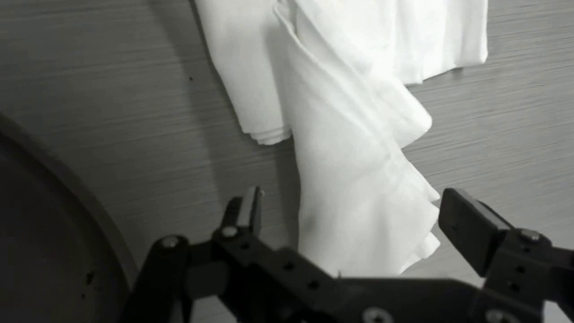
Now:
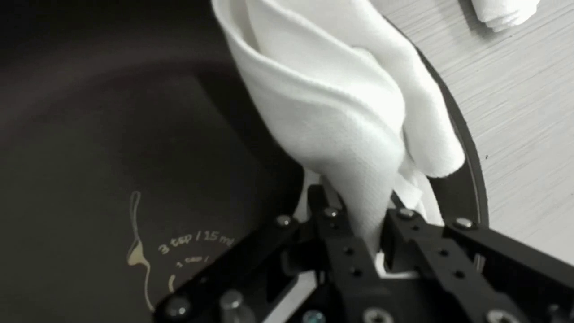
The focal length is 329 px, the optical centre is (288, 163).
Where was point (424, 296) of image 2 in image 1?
on the gripper
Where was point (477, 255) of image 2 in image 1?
on the gripper
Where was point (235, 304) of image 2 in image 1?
on the gripper
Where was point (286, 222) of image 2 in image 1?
on the gripper
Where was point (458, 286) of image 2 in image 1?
on the gripper
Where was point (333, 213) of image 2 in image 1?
on the gripper
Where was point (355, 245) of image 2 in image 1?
on the gripper
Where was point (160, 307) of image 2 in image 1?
on the gripper
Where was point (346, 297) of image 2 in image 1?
on the gripper
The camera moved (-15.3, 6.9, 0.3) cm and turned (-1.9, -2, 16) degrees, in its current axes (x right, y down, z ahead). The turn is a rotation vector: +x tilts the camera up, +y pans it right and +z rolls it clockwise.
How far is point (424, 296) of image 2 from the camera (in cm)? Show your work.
Same point in image 1: it moves with the camera, so can't triangulate
Depth ≈ 9.0 cm
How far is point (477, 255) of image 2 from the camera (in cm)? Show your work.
Same point in image 1: it moves with the camera, so can't triangulate
Depth ≈ 11.6 cm
